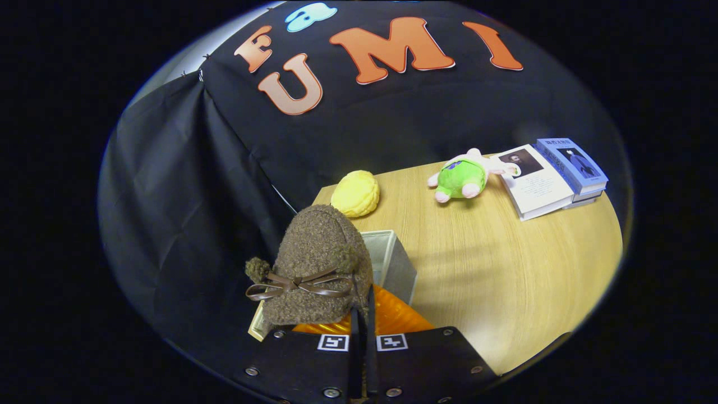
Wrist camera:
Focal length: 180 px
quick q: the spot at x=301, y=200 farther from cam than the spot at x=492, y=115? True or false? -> true
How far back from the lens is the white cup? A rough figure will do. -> This image doesn't seem to have a white cup in it.
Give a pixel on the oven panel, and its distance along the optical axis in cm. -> I'd need a view that shows the oven panel, and this one doesn't.
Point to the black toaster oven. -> I don't see any black toaster oven in this image.
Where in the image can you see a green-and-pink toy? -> x=464, y=178
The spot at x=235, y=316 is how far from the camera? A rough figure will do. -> around 55 cm
